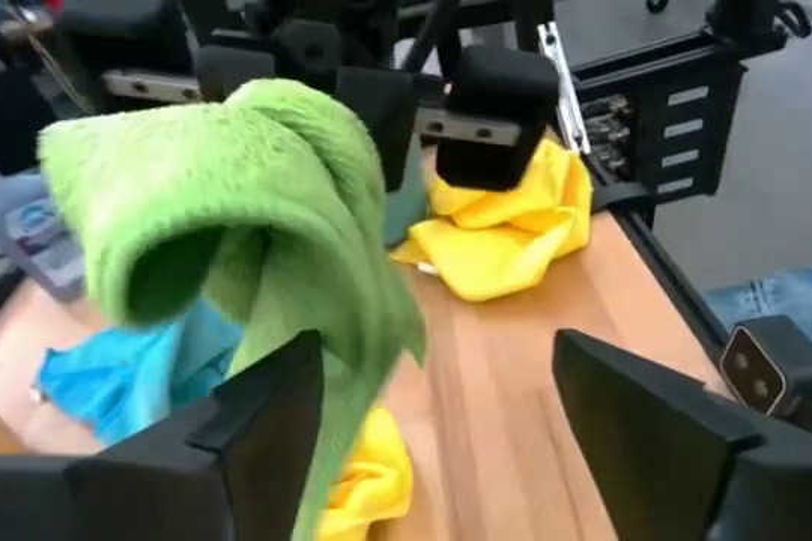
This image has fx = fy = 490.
Is it false that the green towel at (220, 196) sits right of the photo's centre? Yes
After mirroring the image top-to-bottom, is the sky blue towel at (134, 373) on the left or right side? Left
